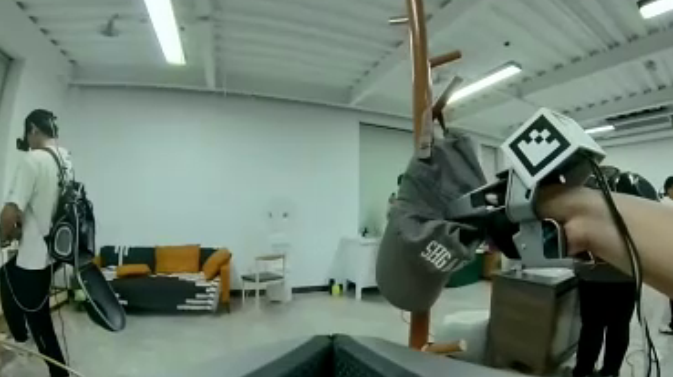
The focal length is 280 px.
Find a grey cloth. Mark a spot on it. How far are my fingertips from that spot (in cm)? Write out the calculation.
Where the fingertips would meet: pixel (351, 330), depth ≈ 11.0 cm
Grey cloth: pixel (424, 246), depth ≈ 34.3 cm
Forward = object depth − fingertip depth = 34.3 − 11.0 = 23.3 cm
Right of the fingertips ≈ 10.9 cm
Down from the fingertips ≈ 0.3 cm
Distance = √(forward² + right² + down²) = √(23.3² + 10.9² + 0.3²) = 25.7 cm
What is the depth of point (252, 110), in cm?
397.2
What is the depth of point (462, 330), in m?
2.117
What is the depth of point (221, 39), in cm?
278.8
